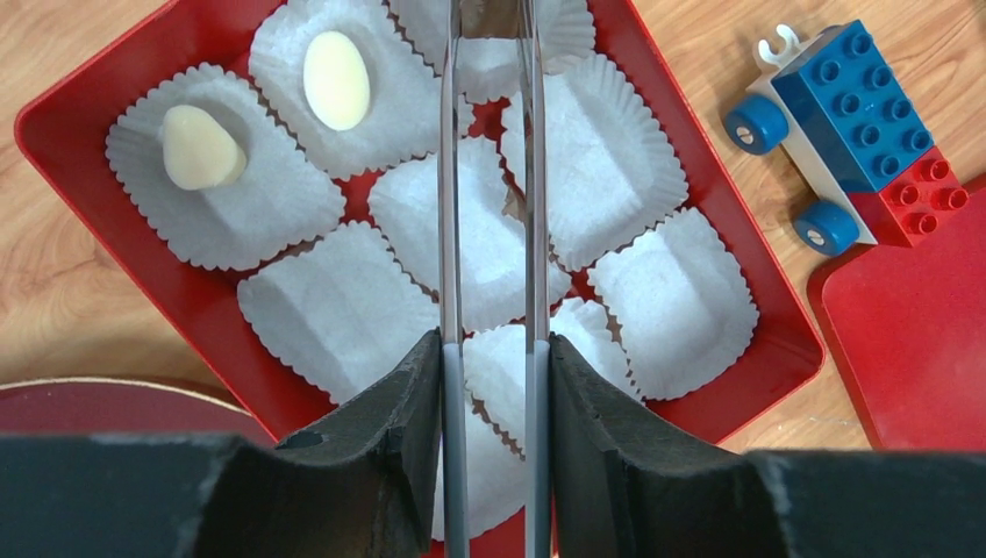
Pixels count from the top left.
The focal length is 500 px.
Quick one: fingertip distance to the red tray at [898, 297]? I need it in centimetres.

The fingertips are 24.9 cm from the red tray at [898, 297].

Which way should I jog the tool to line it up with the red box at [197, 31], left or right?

I'd say left.

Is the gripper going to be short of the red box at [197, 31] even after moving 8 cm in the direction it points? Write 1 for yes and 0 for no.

1

